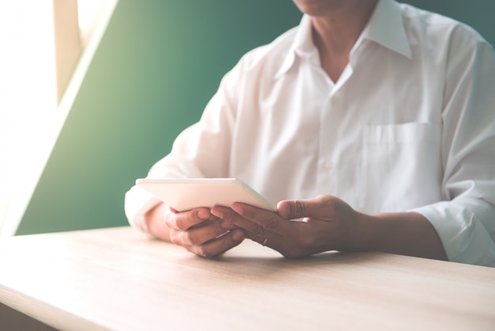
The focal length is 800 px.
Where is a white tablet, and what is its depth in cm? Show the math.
Position in the image: (202, 192)
Edges: (136, 184), (272, 203)
Span in pixels = sqrt((272 - 136)^2 + (203 - 184)^2) = 137 px
Actual span: about 16.7 cm
Depth = focal length * actual span / span in pixels = 800 * 16.7 / 137 = 97.5 cm
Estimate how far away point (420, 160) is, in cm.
129.3
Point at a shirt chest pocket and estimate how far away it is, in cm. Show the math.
Position in the image: (401, 166)
Edges: (380, 211), (420, 123)
Span in pixels = sqrt((420 - 380)^2 + (211 - 123)^2) = 97 px
Actual span: about 15.9 cm
Depth = focal length * actual span / span in pixels = 800 * 15.9 / 97 = 131.1 cm
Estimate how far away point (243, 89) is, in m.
1.455
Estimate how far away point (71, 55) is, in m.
1.540
